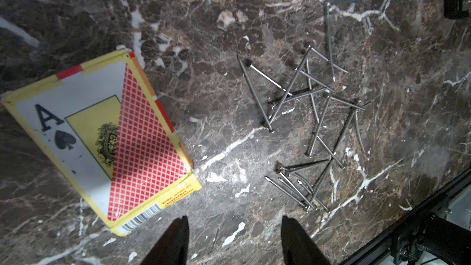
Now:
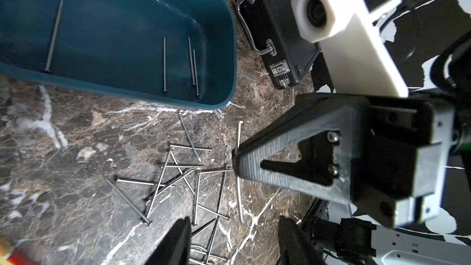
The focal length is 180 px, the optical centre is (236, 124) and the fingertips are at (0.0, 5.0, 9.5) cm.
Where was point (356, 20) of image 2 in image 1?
out of view
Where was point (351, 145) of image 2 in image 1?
out of view
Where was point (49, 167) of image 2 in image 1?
[192, 21]
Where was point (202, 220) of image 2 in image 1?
[315, 155]
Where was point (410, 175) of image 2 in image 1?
out of view
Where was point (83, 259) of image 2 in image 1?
[207, 140]
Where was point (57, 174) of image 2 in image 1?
[198, 32]
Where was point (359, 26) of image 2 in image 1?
out of view
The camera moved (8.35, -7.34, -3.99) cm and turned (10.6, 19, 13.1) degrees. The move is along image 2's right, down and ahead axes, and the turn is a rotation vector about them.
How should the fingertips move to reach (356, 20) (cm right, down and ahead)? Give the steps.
Match in image 1: out of view, so can't triangulate
Depth by eye ≈ 10.4 cm
Right of the camera ≈ 7.0 cm
Down from the camera ≈ -5.6 cm
Offset = (right, down, depth) - fingertips = (7.0, -5.6, 10.4) - (0.0, 5.0, 9.5) = (7.0, -10.6, 0.9) cm
Between the fingers? no
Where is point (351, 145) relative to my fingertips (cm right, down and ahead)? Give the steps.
Match in image 1: out of view, so can't triangulate
Depth by eye ≈ 11.1 cm
Right of the camera = (x - centre x) · depth / focal length = (351 - 236) · 11.1 / 180 = 7.1 cm
Down from the camera = (y - centre y) · depth / focal length = (145 - 124) · 11.1 / 180 = 1.3 cm
Offset = (right, down, depth) - fingertips = (7.1, 1.3, 11.1) - (0.0, 5.0, 9.5) = (7.1, -3.7, 1.6) cm
Between the fingers? no
